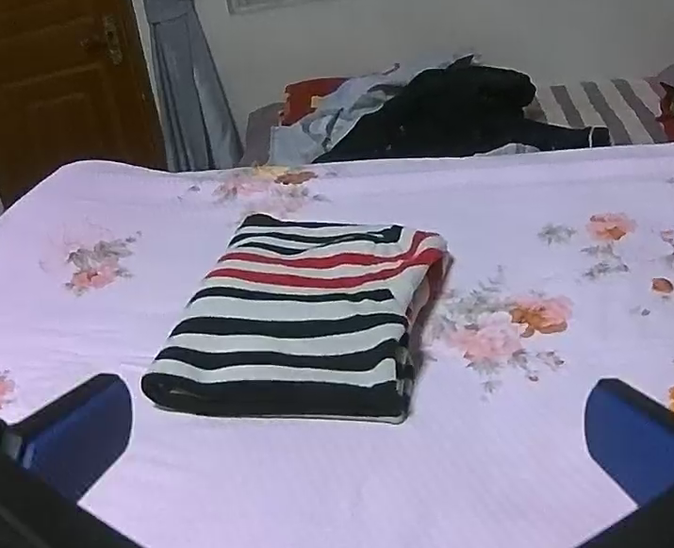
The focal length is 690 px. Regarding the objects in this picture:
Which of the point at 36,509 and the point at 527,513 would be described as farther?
the point at 527,513

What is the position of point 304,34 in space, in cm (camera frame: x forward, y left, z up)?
(223.5, 11.2, 78.8)

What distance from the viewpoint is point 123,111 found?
7.934 feet

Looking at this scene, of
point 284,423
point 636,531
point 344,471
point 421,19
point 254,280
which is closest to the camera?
point 636,531

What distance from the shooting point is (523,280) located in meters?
0.661

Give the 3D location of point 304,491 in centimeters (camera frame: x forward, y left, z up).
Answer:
(47.7, 2.3, -15.3)

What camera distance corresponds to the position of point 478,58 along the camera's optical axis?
7.072 ft

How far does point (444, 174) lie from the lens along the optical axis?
91.1cm

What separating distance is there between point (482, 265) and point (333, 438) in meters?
0.268

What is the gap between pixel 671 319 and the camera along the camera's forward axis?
561mm

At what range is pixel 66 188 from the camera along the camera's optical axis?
1015 mm

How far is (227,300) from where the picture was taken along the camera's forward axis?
2.123ft

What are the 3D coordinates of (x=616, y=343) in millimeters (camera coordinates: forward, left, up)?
(551, -230, -61)

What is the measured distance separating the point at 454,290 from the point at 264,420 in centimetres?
23.1

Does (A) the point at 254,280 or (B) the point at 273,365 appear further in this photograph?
(A) the point at 254,280

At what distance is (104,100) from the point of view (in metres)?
2.415

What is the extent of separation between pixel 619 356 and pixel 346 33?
1884mm

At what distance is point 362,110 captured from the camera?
170.7 centimetres

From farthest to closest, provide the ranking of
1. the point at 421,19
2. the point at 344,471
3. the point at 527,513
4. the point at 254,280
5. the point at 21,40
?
the point at 21,40
the point at 421,19
the point at 254,280
the point at 344,471
the point at 527,513

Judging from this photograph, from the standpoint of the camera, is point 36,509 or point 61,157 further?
point 61,157

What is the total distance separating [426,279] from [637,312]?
196 mm

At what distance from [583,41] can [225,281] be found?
6.023 ft

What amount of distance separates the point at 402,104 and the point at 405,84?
0.100 m
